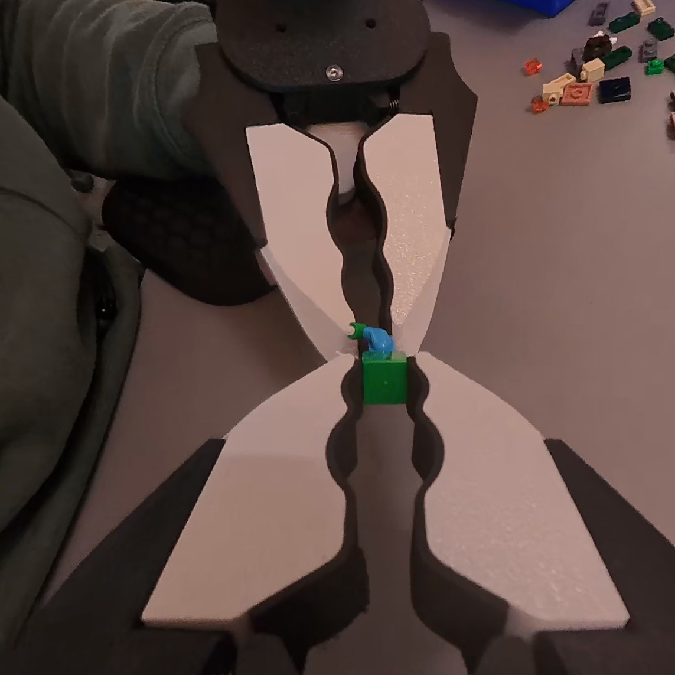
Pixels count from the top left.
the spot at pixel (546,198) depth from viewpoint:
259 mm
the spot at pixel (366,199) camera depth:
177 mm
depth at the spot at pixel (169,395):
271 mm
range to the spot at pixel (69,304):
265 mm
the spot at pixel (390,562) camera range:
187 mm
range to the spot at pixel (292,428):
98 mm
